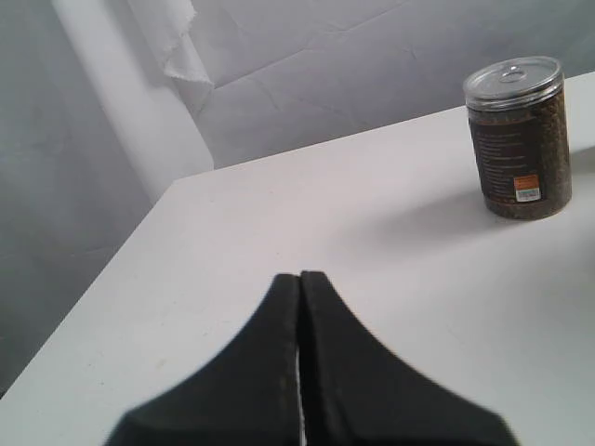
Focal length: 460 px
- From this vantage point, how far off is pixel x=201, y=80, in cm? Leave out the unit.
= 76.9
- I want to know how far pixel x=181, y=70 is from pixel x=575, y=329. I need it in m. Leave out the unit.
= 0.651
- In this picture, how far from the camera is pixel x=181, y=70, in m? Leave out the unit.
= 0.747
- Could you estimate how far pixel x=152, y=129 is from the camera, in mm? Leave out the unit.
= 782
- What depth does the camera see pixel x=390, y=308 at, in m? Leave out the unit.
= 0.366
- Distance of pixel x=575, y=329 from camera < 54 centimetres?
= Yes
